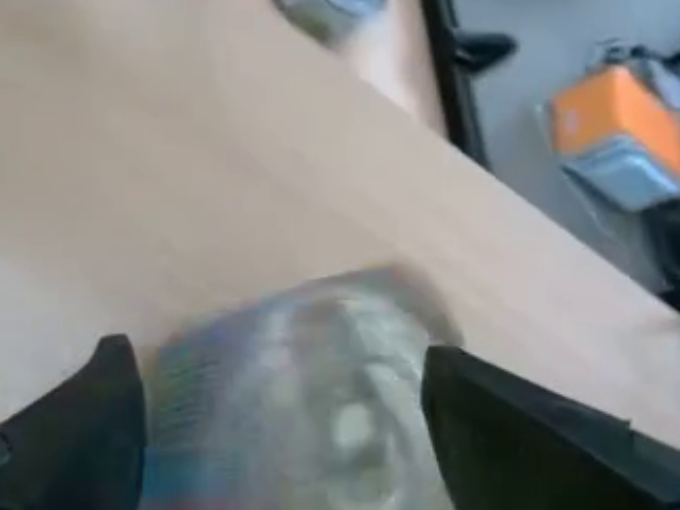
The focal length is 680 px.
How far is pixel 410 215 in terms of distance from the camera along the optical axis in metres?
0.227

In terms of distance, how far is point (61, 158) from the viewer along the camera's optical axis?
14.7 cm

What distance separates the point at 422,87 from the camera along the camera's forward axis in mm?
525

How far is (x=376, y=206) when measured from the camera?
0.217 metres

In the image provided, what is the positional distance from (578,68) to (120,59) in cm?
333.0

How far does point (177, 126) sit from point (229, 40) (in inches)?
1.55

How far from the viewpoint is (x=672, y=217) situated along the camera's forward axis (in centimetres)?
333.4

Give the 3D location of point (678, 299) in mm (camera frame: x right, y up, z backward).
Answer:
(1367, -180, -3038)

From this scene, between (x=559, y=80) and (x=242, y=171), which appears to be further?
(x=559, y=80)

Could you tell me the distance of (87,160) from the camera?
5.95 inches

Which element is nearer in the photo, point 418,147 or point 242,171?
point 242,171

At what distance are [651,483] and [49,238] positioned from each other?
118 mm

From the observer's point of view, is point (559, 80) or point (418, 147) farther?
point (559, 80)

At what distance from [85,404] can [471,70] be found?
53.6 centimetres

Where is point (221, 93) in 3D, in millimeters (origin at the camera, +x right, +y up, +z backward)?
(-33, 45, -188)

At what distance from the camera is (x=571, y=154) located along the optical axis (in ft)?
9.195

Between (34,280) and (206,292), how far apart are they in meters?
0.042

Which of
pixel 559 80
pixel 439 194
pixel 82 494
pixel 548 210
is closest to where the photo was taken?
pixel 82 494

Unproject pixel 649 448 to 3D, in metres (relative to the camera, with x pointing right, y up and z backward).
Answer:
(0.032, -0.020, -0.076)

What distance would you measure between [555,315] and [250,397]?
0.178m

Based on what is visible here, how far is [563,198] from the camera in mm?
2785

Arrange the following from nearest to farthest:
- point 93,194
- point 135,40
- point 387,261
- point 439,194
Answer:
1. point 93,194
2. point 135,40
3. point 387,261
4. point 439,194

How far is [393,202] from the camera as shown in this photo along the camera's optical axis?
0.223 metres
